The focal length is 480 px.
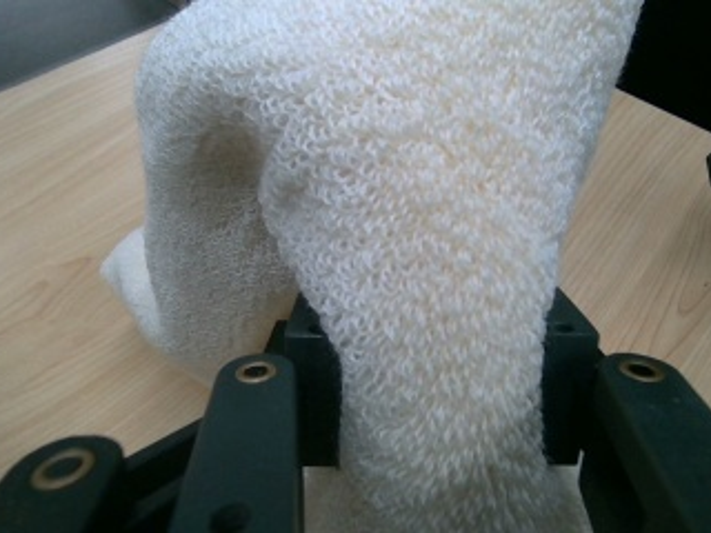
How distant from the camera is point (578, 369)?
2.88 inches

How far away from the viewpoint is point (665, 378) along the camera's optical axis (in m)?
0.069

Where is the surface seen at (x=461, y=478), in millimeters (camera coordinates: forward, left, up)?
(67, -15, -30)

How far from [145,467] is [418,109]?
6.1 centimetres

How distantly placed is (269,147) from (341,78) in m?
0.016

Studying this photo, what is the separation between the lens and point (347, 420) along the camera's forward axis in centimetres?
7.6

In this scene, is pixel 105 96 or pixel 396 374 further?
pixel 105 96

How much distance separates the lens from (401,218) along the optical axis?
0.068 metres

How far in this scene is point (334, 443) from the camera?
0.257 feet

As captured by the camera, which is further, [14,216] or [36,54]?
[36,54]

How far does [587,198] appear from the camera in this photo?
12.63 inches

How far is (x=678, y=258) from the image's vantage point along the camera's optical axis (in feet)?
0.959

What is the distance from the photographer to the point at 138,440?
0.225 meters

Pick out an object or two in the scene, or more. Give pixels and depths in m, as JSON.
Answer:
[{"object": "towel", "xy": [423, 223], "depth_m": 0.067}]

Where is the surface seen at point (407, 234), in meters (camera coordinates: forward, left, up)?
(0.068, -0.007, 0.005)

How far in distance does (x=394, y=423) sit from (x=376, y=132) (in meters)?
0.042

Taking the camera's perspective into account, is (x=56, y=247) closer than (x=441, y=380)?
No

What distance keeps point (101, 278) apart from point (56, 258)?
32mm
